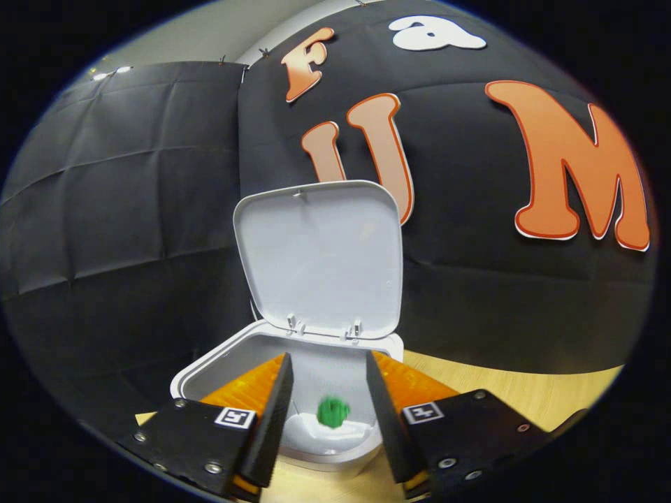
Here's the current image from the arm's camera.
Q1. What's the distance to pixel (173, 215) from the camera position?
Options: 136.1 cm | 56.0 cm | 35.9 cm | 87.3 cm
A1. 56.0 cm

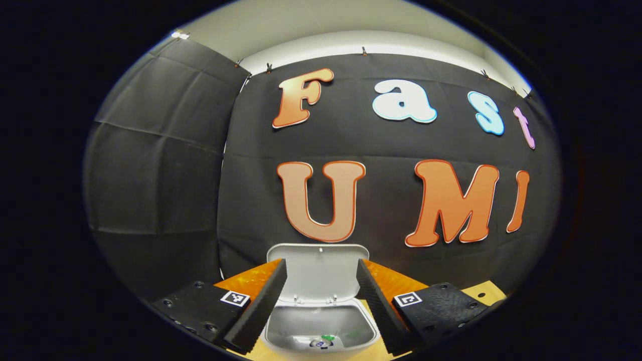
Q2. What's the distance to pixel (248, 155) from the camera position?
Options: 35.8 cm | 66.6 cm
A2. 66.6 cm

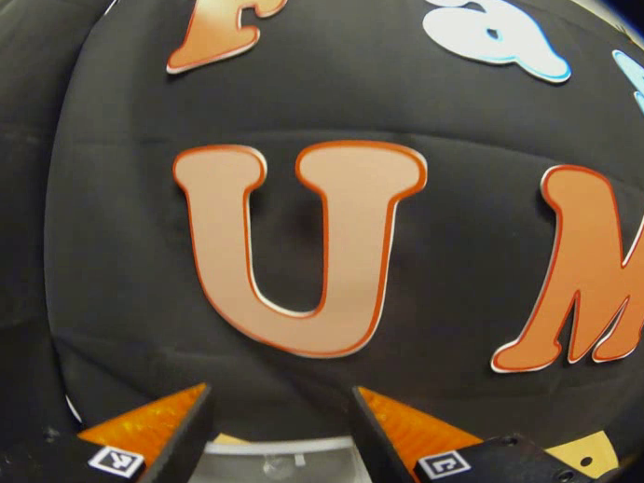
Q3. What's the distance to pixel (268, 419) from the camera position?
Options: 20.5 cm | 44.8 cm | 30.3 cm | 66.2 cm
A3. 44.8 cm

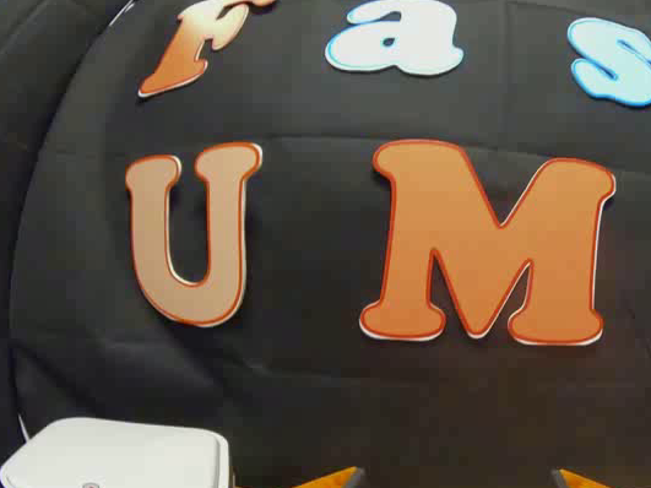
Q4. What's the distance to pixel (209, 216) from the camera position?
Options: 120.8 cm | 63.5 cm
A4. 63.5 cm

